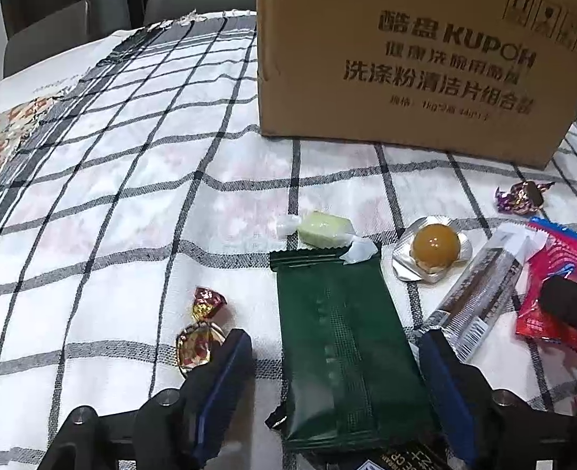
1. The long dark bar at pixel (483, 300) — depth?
Roughly 12.3 cm from the viewpoint.
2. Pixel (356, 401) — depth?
Roughly 9.5 cm from the viewpoint.
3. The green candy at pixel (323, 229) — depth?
Roughly 15.4 cm from the viewpoint.
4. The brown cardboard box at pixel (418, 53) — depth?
Roughly 15.5 cm from the viewpoint.
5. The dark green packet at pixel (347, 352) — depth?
Roughly 10.8 cm from the viewpoint.
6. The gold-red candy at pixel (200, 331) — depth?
Roughly 11.9 cm from the viewpoint.
